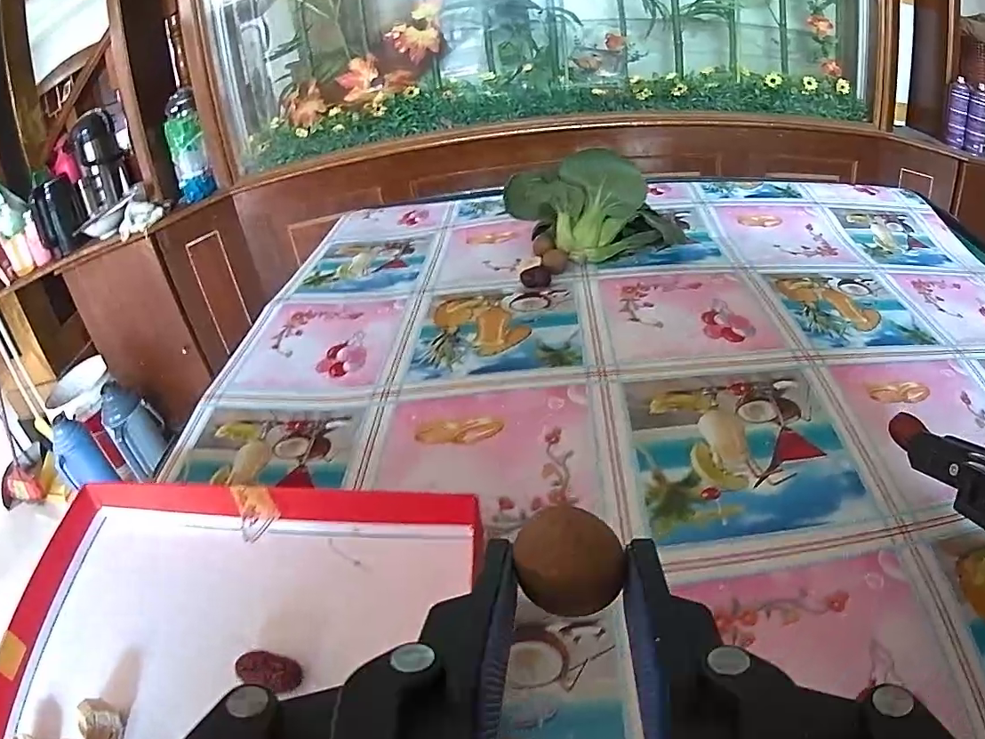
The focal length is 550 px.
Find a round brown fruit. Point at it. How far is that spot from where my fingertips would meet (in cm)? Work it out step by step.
Where the fingertips would meet: at (564, 562), depth ≈ 13.1 cm
Round brown fruit: at (569, 562), depth ≈ 10.5 cm
Forward = object depth - fingertip depth = 10.5 - 13.1 = -2.6 cm
Right of the fingertips ≈ 0.1 cm
Down from the fingertips ≈ -0.7 cm
Total distance = sqrt(forward^2 + right^2 + down^2) = sqrt((-2.6)^2 + 0.1^2 + (-0.7)^2) = 2.7 cm
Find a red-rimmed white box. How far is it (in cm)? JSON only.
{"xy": [144, 598], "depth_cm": 20.6}
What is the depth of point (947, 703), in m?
0.160
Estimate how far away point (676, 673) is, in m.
0.076
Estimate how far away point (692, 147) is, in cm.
116.2
